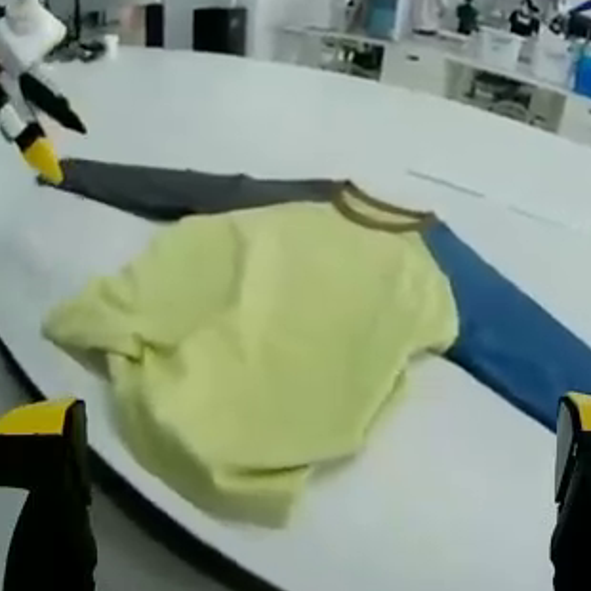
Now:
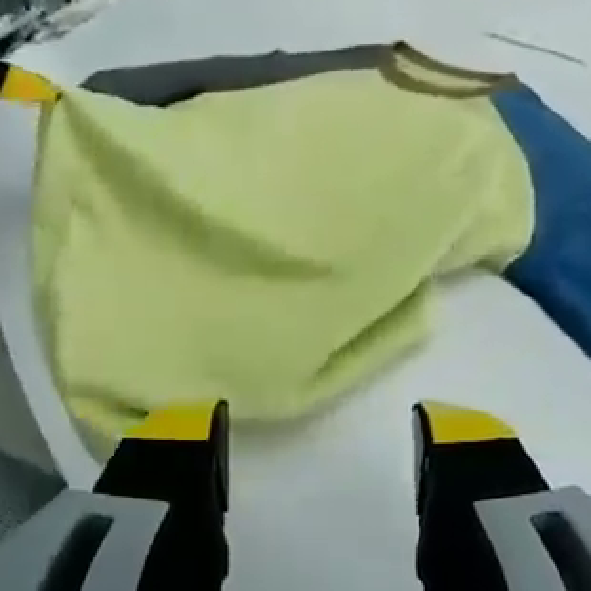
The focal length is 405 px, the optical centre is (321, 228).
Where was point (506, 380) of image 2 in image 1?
[458, 414]
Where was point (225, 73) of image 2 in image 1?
[201, 190]
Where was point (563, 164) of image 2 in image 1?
[471, 281]
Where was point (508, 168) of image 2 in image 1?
[437, 286]
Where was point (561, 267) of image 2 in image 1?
[481, 349]
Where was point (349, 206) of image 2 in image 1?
[341, 316]
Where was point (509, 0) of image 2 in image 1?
[420, 131]
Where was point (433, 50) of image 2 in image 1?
[371, 189]
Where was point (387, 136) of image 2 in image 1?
[352, 263]
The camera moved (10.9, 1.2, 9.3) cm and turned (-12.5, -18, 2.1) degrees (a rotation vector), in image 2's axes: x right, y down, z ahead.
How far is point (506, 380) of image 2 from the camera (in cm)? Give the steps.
Match in image 1: (458, 414)
Lens distortion: too large to triangulate
Depth by eye ~ 15.4 cm
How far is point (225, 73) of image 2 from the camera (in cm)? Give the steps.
Match in image 1: (201, 190)
Lens distortion: too large to triangulate
Depth by eye ~ 42.1 cm
